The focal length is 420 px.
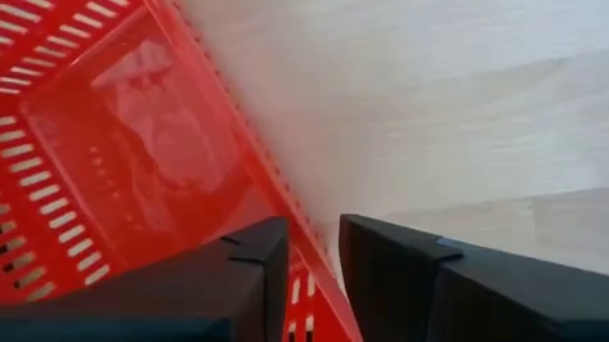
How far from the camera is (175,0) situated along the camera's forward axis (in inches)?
7.32

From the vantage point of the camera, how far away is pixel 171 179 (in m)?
0.19

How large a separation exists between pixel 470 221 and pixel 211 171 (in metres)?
0.11

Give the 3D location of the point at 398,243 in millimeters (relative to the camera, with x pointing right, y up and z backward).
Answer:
(16, -12, -72)

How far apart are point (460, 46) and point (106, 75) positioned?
0.15 meters

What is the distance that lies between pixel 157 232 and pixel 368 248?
143 millimetres

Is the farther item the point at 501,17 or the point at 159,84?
the point at 159,84

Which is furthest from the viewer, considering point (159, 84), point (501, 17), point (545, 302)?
point (159, 84)

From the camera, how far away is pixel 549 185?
0.17 meters

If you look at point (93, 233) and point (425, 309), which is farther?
point (93, 233)

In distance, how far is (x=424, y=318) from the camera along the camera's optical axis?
65mm

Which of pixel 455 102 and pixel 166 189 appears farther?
pixel 166 189

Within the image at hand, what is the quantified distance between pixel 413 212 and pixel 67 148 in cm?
16.3

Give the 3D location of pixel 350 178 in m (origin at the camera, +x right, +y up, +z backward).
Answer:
(0.020, -0.003, -0.184)

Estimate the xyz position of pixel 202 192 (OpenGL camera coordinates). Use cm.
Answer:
(-4.8, -1.0, -19.1)

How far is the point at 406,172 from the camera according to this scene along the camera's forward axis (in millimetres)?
178

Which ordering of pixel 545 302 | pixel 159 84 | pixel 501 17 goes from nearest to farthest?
1. pixel 545 302
2. pixel 501 17
3. pixel 159 84

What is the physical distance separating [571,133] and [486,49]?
0.143 ft

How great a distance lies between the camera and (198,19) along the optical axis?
18.6 centimetres

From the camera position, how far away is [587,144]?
16.0 centimetres

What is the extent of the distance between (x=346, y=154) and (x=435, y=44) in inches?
2.21

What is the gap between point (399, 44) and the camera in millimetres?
168

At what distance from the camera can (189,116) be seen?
0.18 m
